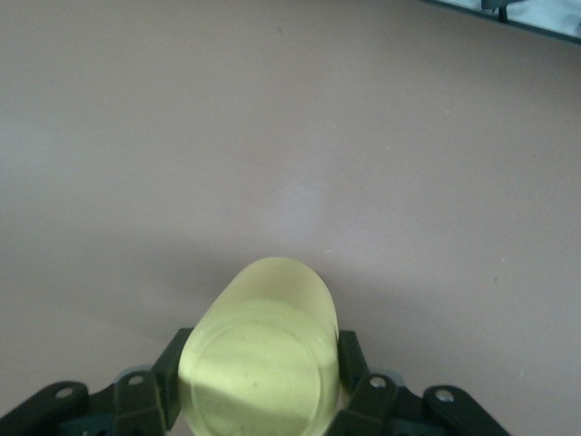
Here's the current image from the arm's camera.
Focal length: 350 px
Could you check if the point at column 297, row 389 is closer to the camera than 30 cm? Return a boolean.
true
Taking the point at column 229, row 410 as the reference, how far behind it is the point at column 422, row 355 in depth?
roughly 13.9 cm
Give me the range from the camera to the point at column 482, row 213.
roughly 26.3 cm
